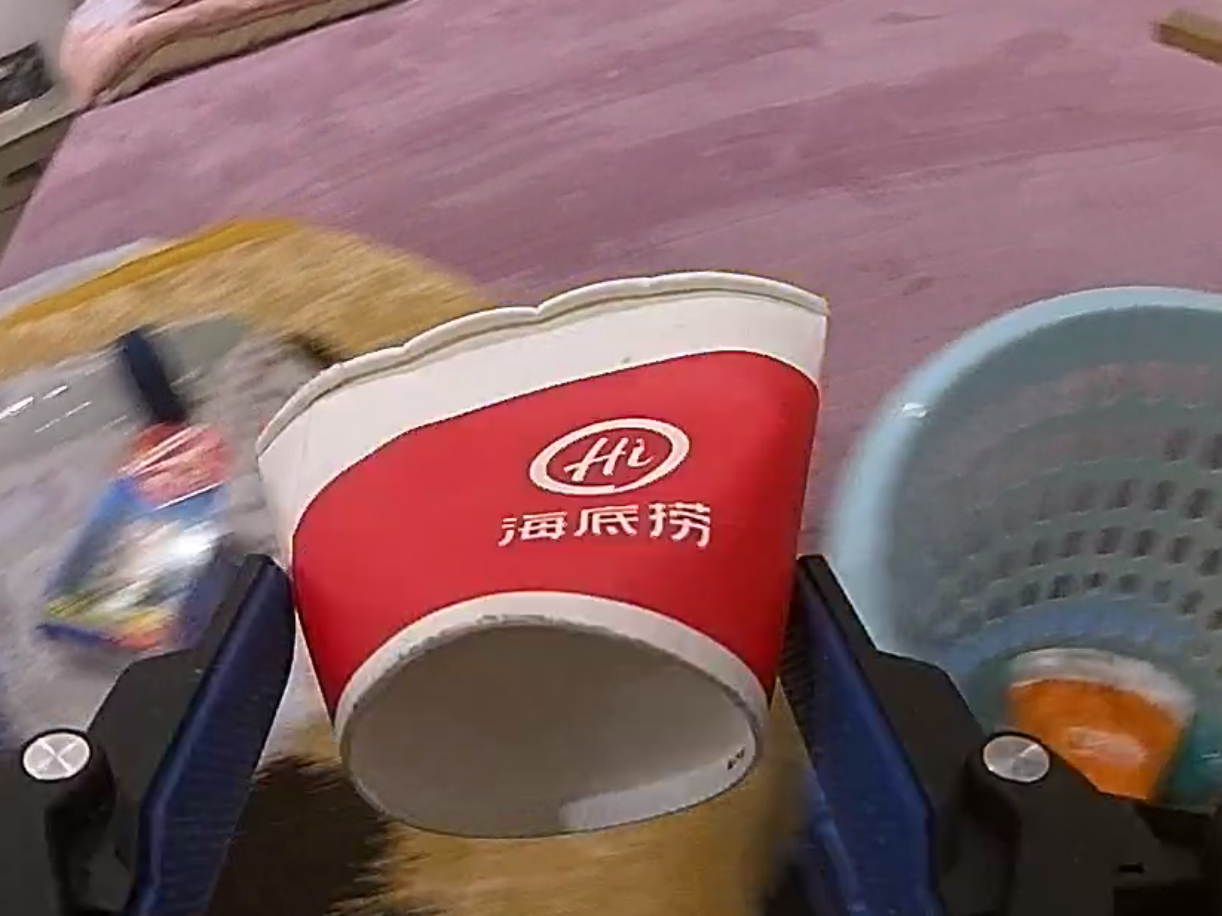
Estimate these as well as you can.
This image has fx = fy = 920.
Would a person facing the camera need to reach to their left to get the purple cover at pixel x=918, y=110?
Yes
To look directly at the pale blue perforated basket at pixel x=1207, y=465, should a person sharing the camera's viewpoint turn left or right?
Right
